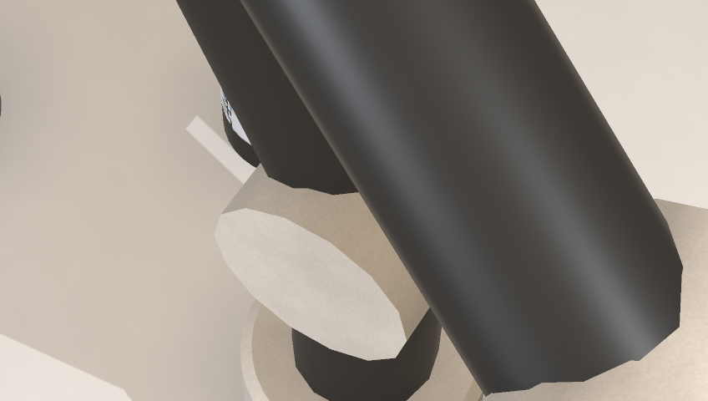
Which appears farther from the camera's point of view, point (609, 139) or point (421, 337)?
point (421, 337)

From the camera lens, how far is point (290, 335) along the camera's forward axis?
2.028ft

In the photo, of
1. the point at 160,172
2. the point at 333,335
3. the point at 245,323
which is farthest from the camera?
the point at 160,172

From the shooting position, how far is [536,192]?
342 millimetres

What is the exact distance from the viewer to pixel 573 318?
0.346m

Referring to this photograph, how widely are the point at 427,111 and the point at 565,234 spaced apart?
0.117 ft

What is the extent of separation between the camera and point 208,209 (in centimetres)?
68.5

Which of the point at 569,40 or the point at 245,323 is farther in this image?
the point at 569,40

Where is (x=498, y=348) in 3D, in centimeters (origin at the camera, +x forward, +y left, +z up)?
(35.3, -2.9, -2.9)

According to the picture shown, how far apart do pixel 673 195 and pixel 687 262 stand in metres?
0.338

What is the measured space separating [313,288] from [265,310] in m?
0.108

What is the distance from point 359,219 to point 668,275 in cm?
15.3

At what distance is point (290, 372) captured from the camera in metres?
0.611

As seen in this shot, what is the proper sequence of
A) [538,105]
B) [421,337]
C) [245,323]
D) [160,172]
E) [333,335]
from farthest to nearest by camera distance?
[160,172] → [245,323] → [421,337] → [333,335] → [538,105]

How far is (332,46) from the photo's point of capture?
0.342 m

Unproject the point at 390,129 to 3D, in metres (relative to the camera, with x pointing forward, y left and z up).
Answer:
(0.344, -0.007, 0.014)

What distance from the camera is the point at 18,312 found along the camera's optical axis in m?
0.660

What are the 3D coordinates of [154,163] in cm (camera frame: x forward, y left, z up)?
(69.5, 7.8, 1.4)

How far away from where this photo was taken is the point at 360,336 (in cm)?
52.4

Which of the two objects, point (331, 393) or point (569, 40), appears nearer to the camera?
point (331, 393)

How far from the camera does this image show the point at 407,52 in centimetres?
33.9

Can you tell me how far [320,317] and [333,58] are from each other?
0.197m

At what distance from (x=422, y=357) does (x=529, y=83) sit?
25.5 cm
